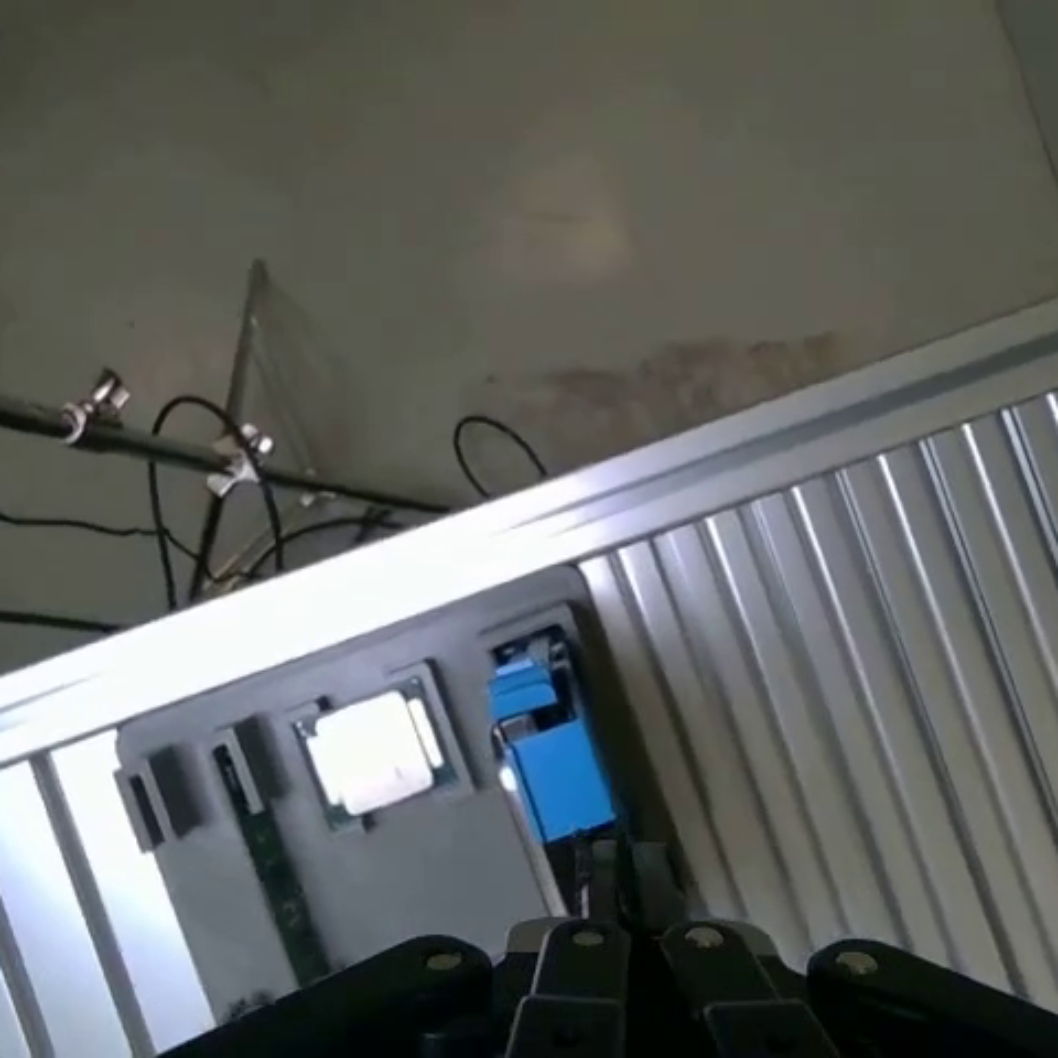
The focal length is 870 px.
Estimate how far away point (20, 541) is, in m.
1.210
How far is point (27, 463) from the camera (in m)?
1.215
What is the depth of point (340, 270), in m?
1.224
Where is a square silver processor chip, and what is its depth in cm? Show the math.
Position in the image: (373, 750)
Edges: (317, 774), (433, 731)
Apparent span = √((433 − 317)² + (774 − 731)²) = 124 px
Real span ≈ 4.9 cm
Depth = focal length × real span / apparent span = 870 × 4.9 / 124 = 34.4 cm
